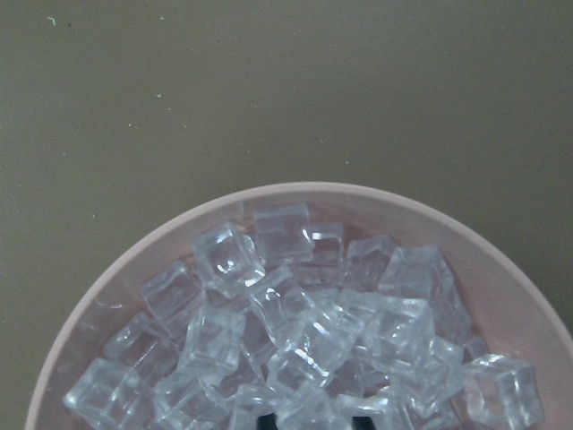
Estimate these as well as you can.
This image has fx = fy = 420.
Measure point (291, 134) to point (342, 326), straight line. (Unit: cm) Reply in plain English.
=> My estimate is 12.1cm.
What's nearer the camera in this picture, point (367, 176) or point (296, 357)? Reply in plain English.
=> Looks like point (296, 357).
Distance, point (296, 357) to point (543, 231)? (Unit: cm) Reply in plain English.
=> About 16.7cm apart.
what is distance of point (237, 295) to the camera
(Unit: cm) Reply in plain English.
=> Depth: 17.8cm.
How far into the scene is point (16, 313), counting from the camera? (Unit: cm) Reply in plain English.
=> It's roughly 24.1cm from the lens.
